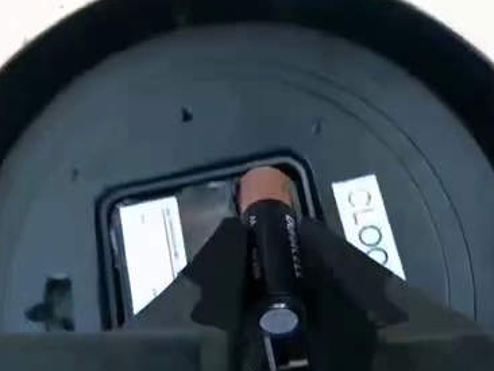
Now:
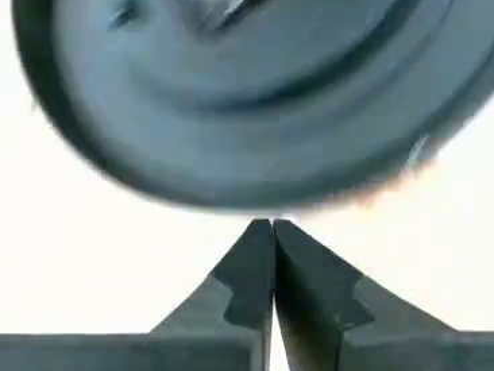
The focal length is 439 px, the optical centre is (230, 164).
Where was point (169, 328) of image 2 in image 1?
on the gripper
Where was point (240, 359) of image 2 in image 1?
on the gripper
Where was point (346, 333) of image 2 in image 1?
on the gripper
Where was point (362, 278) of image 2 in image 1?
on the gripper
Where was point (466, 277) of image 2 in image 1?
out of view
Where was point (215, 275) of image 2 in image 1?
on the gripper
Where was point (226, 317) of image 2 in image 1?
on the gripper
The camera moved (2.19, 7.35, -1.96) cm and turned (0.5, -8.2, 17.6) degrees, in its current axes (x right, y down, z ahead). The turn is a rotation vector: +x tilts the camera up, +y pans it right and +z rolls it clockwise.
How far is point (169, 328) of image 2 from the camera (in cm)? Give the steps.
Match in image 1: it moves with the camera, so can't triangulate
Depth ≈ 5.8 cm
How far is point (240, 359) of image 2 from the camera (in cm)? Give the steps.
Match in image 1: it moves with the camera, so can't triangulate
Depth ≈ 3.4 cm
